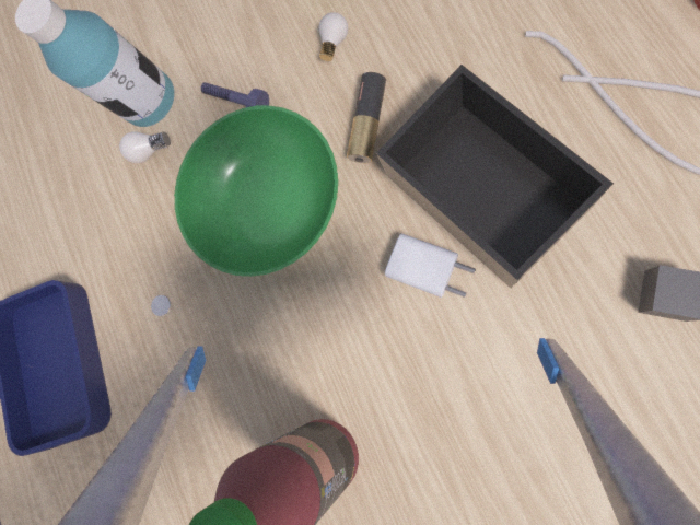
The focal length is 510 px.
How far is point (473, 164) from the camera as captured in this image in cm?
40.0

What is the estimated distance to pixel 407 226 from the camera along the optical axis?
40.8cm

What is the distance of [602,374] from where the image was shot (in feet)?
1.18

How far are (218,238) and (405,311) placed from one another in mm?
166

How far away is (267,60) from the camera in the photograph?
459 millimetres

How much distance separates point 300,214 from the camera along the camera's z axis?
42.6cm

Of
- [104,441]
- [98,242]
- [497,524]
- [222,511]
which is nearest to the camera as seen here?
[222,511]

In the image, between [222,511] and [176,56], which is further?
[176,56]

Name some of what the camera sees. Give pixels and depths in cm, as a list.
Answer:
- battery (366,117): 40.7 cm
- coin (161,305): 44.6 cm
- cube (671,293): 33.1 cm
- bottle (286,479): 27.0 cm
- bin (491,175): 39.5 cm
- bowl (256,190): 43.9 cm

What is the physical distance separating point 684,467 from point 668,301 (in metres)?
0.11

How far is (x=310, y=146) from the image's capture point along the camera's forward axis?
0.42 metres

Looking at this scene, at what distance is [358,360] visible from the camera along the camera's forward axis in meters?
0.40

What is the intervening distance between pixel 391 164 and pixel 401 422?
0.631 feet

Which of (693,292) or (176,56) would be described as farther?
(176,56)

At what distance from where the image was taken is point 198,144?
16.65 inches

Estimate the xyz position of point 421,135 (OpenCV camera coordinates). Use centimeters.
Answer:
(5.5, -9.7, 38.9)

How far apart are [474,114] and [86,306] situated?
0.37 metres

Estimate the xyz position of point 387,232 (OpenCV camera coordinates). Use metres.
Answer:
(0.030, -0.024, 0.411)
